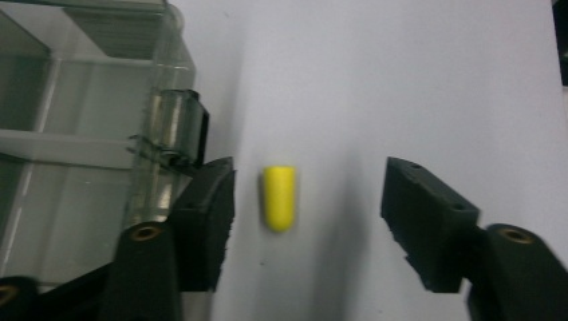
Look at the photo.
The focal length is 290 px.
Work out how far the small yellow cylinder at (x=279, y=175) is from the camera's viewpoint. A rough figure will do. 11 cm
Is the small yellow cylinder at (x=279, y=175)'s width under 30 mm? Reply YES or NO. YES
